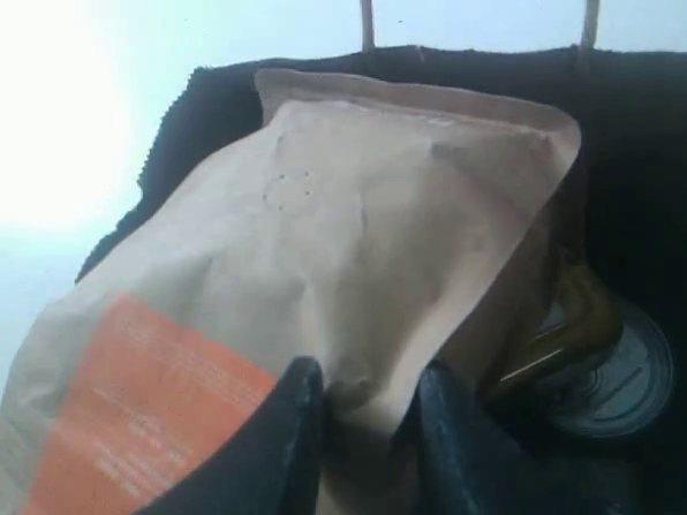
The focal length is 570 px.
Operator: What is the remaining forward travel for the fingers to reach the bag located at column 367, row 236 in mm? Digits only.
Robot: 28
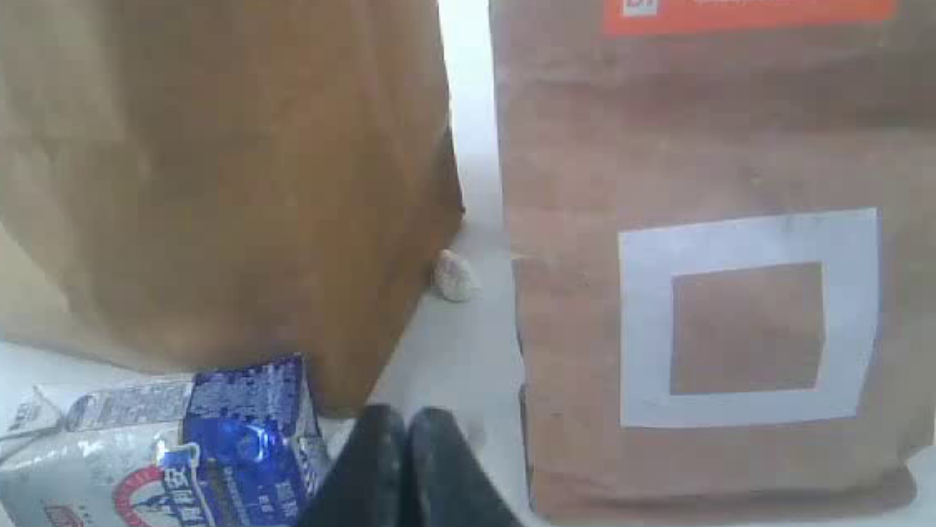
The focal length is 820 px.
Operator: What is the remaining forward travel for the fingers to reach the bag located at column 720, row 127 in mm? Digits only.
Robot: 98
